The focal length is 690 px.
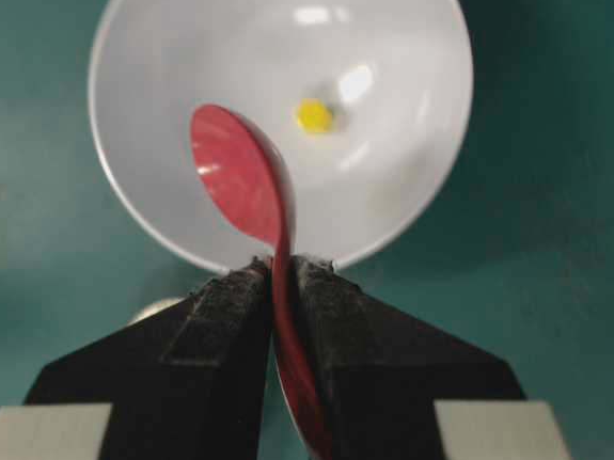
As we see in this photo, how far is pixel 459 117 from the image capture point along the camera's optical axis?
26.2 centimetres

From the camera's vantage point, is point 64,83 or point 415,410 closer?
point 415,410

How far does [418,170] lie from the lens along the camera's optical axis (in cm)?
27.8

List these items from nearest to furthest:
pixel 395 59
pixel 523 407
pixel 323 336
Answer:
pixel 523 407 → pixel 323 336 → pixel 395 59

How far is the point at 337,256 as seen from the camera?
0.892ft

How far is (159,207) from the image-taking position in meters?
0.29

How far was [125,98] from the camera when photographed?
0.972ft

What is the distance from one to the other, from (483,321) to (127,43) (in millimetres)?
200

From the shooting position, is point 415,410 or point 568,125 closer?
point 415,410

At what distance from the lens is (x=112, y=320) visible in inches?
13.96

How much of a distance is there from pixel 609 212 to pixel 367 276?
0.11 m

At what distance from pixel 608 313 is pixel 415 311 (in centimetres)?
8.4

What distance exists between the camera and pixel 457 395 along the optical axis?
3.12 inches

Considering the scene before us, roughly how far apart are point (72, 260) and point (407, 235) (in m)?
0.17

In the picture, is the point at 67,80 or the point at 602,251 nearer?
the point at 602,251

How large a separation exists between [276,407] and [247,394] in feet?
0.75

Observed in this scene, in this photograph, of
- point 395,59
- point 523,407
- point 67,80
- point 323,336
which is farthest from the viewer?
point 67,80

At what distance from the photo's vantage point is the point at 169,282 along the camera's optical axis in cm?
34.8

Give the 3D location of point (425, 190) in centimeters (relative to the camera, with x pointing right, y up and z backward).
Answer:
(4.5, 1.5, -26.5)

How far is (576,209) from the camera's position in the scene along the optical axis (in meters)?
0.31

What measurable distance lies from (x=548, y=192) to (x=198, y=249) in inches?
6.24

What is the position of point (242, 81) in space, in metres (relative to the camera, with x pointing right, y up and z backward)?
(-0.030, 0.069, -0.324)

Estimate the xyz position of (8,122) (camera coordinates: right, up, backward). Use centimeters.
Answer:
(-15.7, 5.7, -36.2)
